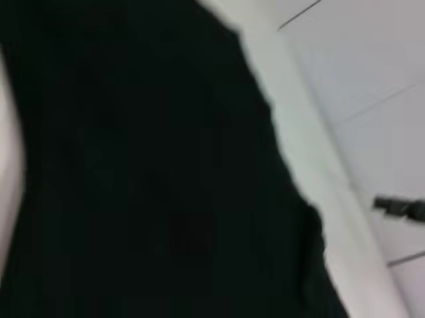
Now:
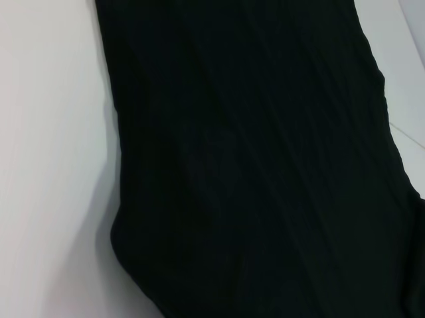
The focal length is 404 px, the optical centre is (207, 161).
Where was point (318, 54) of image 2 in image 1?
[215, 80]
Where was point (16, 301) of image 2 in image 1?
out of view
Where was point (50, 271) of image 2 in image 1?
out of view
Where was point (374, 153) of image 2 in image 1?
[267, 165]
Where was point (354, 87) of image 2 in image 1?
[248, 109]
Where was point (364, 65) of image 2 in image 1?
[257, 91]
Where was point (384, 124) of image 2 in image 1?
[275, 141]
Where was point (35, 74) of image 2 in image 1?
out of view
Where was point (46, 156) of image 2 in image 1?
out of view
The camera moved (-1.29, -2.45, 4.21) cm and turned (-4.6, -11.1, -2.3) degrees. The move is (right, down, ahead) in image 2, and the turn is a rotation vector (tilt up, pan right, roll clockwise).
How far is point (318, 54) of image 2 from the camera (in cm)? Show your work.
Same point in image 1: (215, 80)
Lens distortion: small
With the camera's turn undone = (215, 80) rotated by (4.6, 11.1, 2.3) degrees = (300, 45)
Shift in x = 300 - 318 = -18 px
Pixels from centre = 300 - 207 = 93 px
Depth = (focal length * move right - pixels from centre * move ahead) / shift = (404 * (-1.29) - 93 * 4.21) / (-18) = (-521.16 - 391.53) / (-18) = -912.69 / (-18) = 50.7 cm
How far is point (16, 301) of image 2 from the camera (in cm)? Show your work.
Same point in image 1: out of view, so can't triangulate
Depth ≈ 16.8 cm
